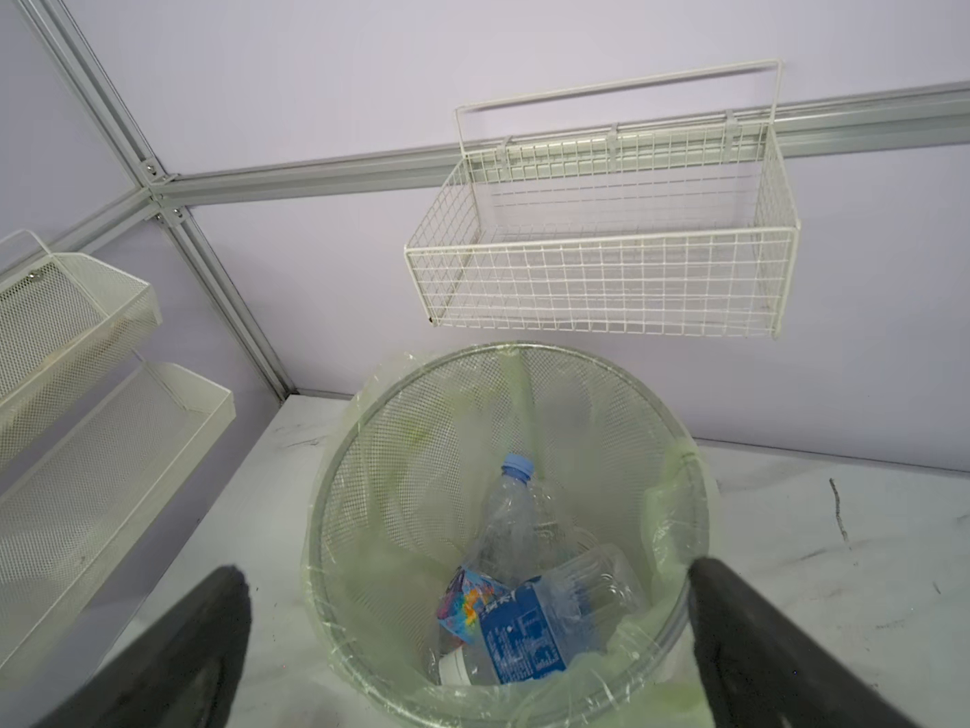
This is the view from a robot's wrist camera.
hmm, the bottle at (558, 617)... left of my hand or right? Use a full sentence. To reach the bottle at (558, 617), the hand has to go right.
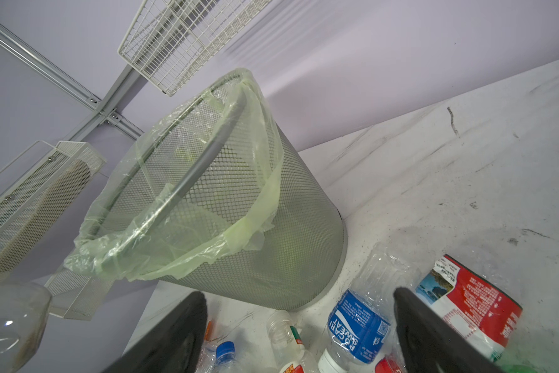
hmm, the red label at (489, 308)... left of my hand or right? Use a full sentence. To reach the red label at (489, 308), the hand has to go right.
